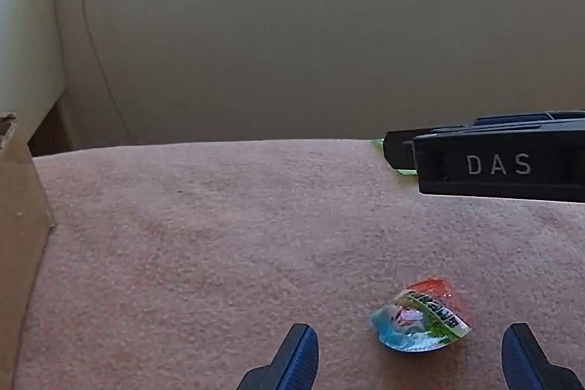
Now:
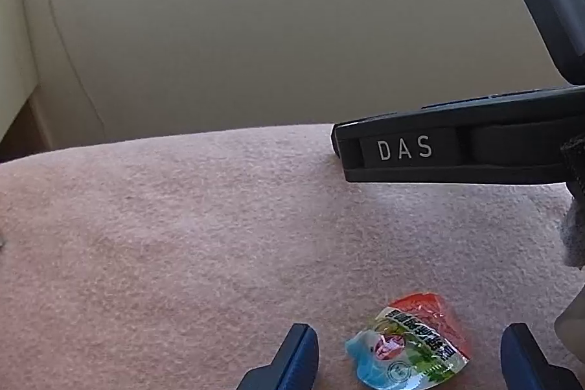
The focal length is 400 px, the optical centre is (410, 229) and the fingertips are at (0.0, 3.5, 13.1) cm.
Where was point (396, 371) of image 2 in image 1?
[412, 335]
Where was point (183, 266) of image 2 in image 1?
[231, 250]
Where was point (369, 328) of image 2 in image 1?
[390, 304]
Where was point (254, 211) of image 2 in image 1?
[292, 209]
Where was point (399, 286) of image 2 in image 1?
[415, 274]
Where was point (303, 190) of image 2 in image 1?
[334, 194]
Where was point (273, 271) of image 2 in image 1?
[309, 257]
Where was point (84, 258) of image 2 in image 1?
[139, 240]
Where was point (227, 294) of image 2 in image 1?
[270, 274]
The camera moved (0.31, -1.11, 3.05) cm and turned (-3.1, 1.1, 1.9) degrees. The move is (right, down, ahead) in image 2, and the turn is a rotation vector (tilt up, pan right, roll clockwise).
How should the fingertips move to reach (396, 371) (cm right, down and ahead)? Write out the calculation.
Same point in image 1: (412, 335)
Lens distortion: small
Without the rotation = (412, 335) rotated by (3.1, -1.1, -1.9) degrees = (407, 312)
Parallax in y = 312 - 371 = -59 px
Pixels from centre = 312 - 229 = 83 px
Depth = (focal length · move down - pixels from centre · move ahead) / parallax = (400 · (-1.11) - 83 · 3.05) / (-59) = (-444 - 253.15) / (-59) = -697.15 / (-59) = 11.8 cm
Right of the camera ≈ -0.4 cm
Down from the camera ≈ 4.4 cm
Offset = (right, down, depth) - fingertips = (-0.4, 4.4, 11.8) - (0.0, 3.5, 13.1) = (-0.4, 0.9, -1.3) cm
Is that point where the fingertips would close? yes
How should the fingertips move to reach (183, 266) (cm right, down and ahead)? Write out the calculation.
Same point in image 1: (231, 250)
Lens distortion: too large to triangulate
Estimated depth ≈ 13.4 cm
Right of the camera ≈ -8.6 cm
Down from the camera ≈ 1.4 cm
Offset = (right, down, depth) - fingertips = (-8.6, 1.4, 13.4) - (0.0, 3.5, 13.1) = (-8.6, -2.1, 0.3) cm
Is that point where the fingertips would close? no
